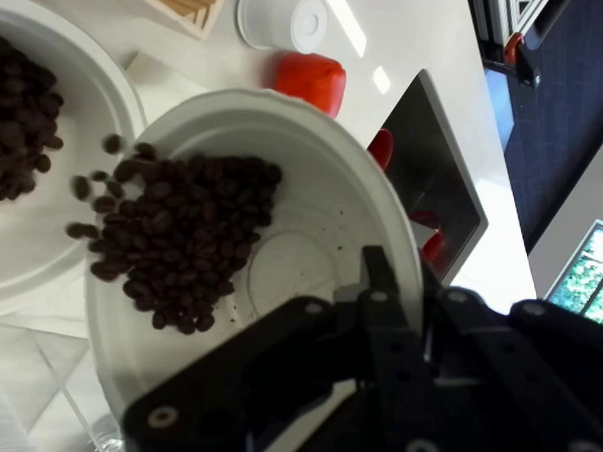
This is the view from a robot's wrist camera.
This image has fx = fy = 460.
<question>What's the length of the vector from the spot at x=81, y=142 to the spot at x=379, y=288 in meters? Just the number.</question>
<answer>0.202</answer>
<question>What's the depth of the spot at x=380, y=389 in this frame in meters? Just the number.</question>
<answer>0.084</answer>
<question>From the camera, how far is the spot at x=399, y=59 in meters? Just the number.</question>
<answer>0.464</answer>
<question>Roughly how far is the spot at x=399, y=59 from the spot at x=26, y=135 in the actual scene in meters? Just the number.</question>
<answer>0.352</answer>
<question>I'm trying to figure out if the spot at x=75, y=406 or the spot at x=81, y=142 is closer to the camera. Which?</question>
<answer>spot at x=81, y=142</answer>
